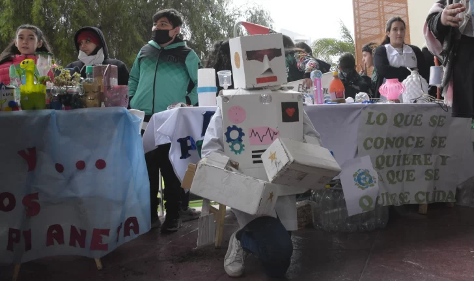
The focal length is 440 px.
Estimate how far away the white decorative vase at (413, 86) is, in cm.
343.9
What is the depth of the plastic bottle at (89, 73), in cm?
271.5
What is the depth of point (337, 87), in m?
3.314
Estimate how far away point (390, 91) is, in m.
3.502
